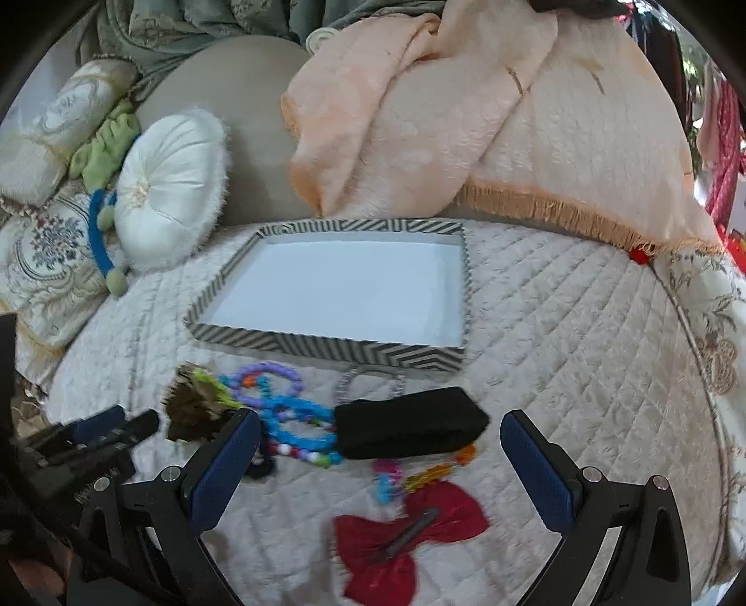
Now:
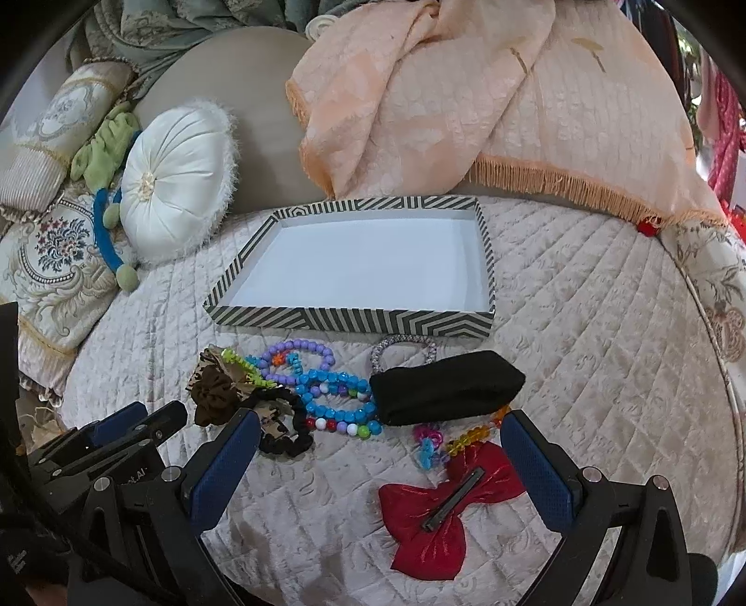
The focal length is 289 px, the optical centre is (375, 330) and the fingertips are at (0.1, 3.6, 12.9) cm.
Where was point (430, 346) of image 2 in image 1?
[398, 378]
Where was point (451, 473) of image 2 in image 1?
[407, 509]
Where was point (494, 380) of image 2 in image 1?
[456, 424]
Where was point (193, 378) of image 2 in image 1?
[169, 392]
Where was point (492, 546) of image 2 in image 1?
[446, 583]
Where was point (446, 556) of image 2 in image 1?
[398, 589]
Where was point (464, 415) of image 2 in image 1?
[425, 452]
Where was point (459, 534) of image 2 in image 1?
[412, 569]
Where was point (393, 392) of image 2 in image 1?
[355, 424]
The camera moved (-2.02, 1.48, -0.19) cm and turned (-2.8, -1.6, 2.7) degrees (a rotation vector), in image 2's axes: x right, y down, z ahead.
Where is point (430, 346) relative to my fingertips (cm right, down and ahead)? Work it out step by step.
Same point in image 1: (398, 378)
Lens distortion: small
Corrected for the turn = (398, 378) rotated by (2.8, 1.6, -2.7) degrees = (408, 362)
Disparity in x = 408 - 430 = -22 px
Pixels from centre = 408 - 375 = 33 px
Depth = (focal length * move right - pixels from centre * move ahead) / disparity = (289 * (-2.02) - 33 * (-0.19)) / (-22) = (-583.78 - (-6.27)) / (-22) = -577.51 / (-22) = 26.3 cm
Right of the camera = (x - centre x) * depth / focal length = (430 - 375) * 26.3 / 289 = 5.0 cm
Down from the camera = (y - centre y) * depth / focal length = (346 - 330) * 26.3 / 289 = 1.5 cm
From the fingertips = (right, down, depth) - fingertips = (5.0, 1.5, 26.3) - (0.1, 3.6, 12.9) = (4.9, -2.1, 13.4) cm
Would the fingertips close on that exact spot? no
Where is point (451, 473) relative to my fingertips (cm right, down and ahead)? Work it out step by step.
Same point in image 1: (407, 509)
Lens distortion: too large to triangulate
Depth ≈ 18.1 cm
Right of the camera ≈ 5.4 cm
Down from the camera ≈ 10.1 cm
From the fingertips = (right, down, depth) - fingertips = (5.4, 10.1, 18.1) - (0.1, 3.6, 12.9) = (5.3, 6.5, 5.2) cm
Would the fingertips close on that exact spot? no
